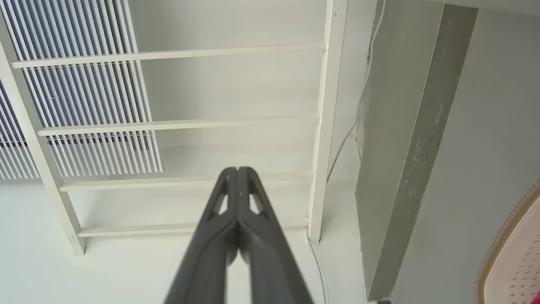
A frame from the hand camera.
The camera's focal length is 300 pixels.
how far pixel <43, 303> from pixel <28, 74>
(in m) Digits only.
0.785
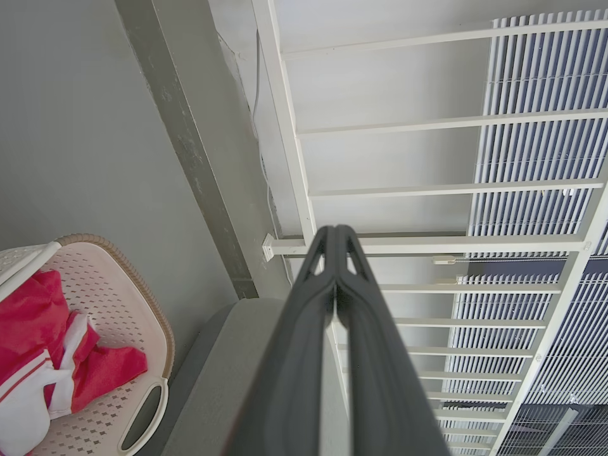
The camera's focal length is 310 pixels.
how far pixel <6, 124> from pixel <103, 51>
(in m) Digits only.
0.232
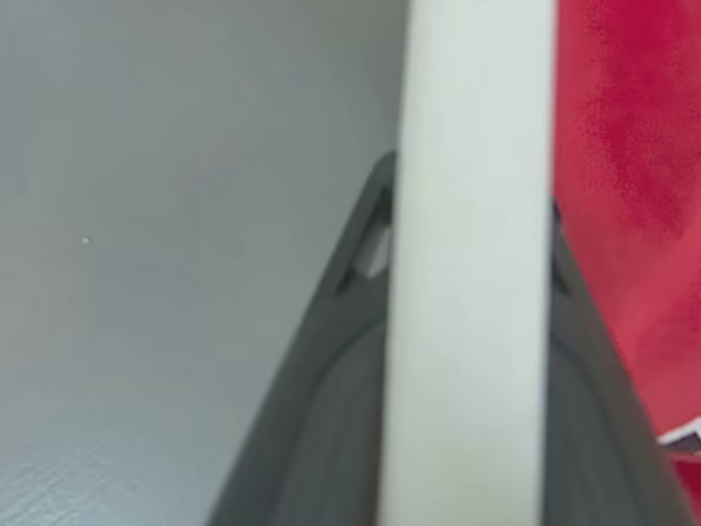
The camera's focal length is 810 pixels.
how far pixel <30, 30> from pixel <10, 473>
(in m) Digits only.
0.114
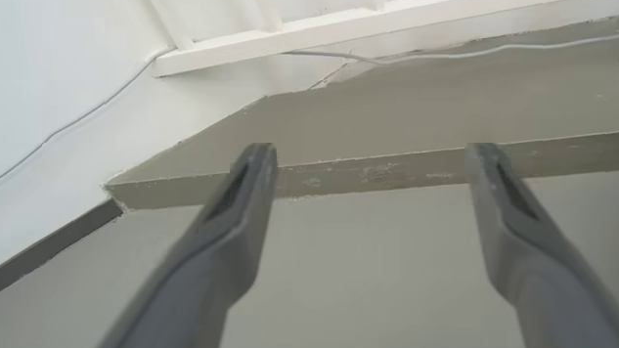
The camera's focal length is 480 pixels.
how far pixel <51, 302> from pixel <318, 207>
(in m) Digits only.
0.511
